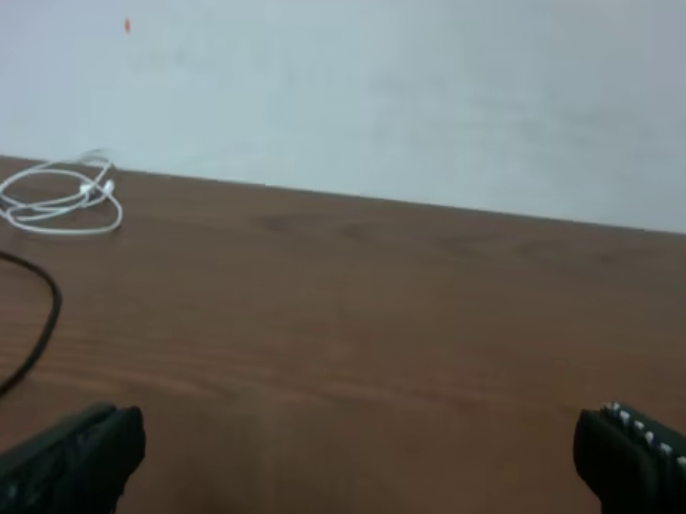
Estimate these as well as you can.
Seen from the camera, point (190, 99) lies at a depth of 55.5 cm.
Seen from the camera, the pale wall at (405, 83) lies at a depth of 55.0 cm.
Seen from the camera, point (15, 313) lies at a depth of 35.5 cm.
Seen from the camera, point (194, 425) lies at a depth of 29.1 cm.
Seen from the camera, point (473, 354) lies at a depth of 37.9 cm.
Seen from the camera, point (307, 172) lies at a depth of 60.1 cm.
